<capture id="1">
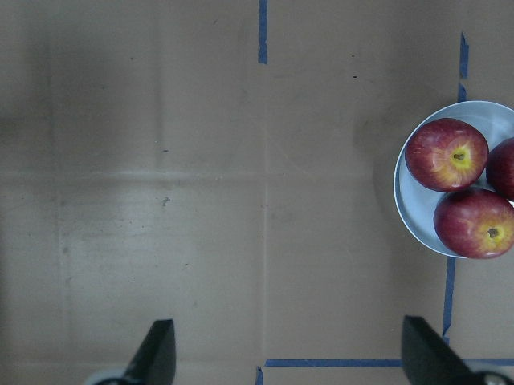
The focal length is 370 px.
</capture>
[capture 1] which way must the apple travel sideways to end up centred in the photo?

Left

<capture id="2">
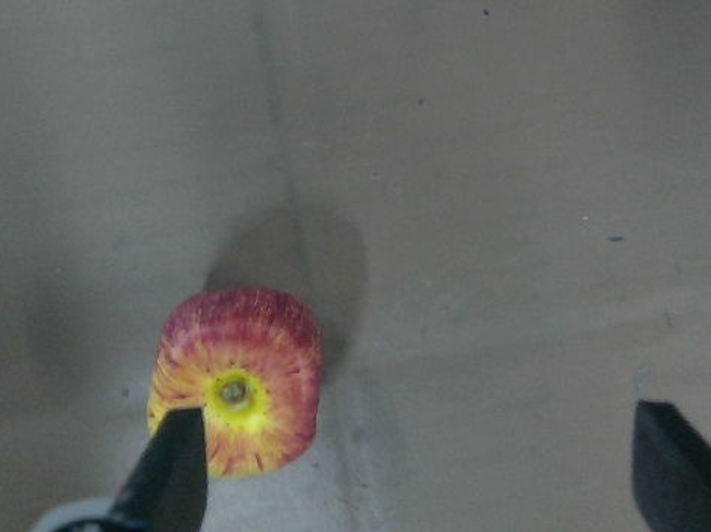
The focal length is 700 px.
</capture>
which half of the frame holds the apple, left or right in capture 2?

Left

